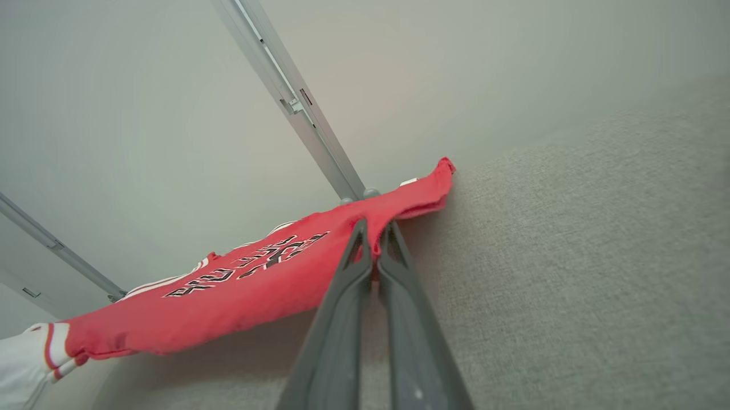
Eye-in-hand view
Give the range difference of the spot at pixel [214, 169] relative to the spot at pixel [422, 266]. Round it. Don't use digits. Forty-seven centimetres
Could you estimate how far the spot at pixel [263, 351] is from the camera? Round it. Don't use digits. Twenty-two centimetres
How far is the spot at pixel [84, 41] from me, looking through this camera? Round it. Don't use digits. Fifty-five centimetres
